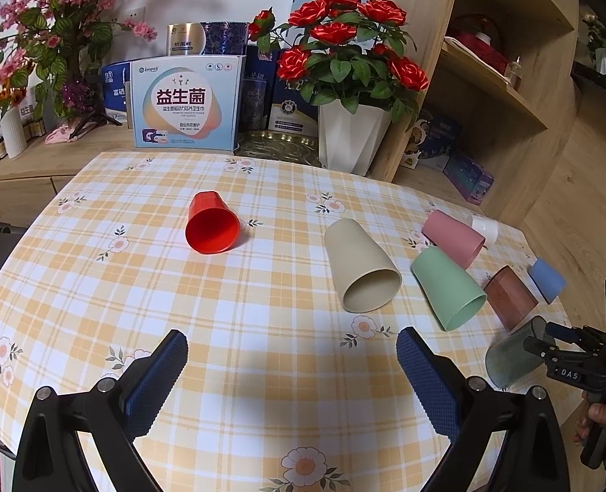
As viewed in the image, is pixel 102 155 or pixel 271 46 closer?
pixel 271 46

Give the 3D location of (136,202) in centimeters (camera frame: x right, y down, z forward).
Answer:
(-26.5, -7.3, 35.0)

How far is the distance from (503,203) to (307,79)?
65.6cm

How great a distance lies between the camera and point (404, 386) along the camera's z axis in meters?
0.233

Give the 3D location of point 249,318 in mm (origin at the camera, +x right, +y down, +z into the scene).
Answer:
(-56, 75, 259)

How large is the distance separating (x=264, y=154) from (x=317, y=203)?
0.250m

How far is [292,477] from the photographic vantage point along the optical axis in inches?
5.98

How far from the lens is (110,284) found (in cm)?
24.1

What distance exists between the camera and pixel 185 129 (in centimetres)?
53.3

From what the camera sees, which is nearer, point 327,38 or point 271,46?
point 327,38

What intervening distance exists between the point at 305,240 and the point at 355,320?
135mm

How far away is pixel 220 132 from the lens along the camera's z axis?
553mm

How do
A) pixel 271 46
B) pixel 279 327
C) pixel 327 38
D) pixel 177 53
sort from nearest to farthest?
pixel 279 327 < pixel 327 38 < pixel 271 46 < pixel 177 53

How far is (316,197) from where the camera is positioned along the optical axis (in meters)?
0.454

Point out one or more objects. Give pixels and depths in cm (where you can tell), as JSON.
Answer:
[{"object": "matte beige cup", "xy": [362, 266], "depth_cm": 25.8}, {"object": "matte green cup", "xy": [447, 286], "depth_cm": 28.4}, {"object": "light blue box", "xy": [185, 102], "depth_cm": 48.5}, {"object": "wooden sideboard", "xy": [19, 177]}, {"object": "glossy red faceted cup", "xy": [212, 227], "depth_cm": 32.8}, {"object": "white ribbed vase", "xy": [13, 132]}]

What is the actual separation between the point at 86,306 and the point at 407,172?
817mm

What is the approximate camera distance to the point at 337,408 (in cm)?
20.8

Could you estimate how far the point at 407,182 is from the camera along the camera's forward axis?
66.8 centimetres
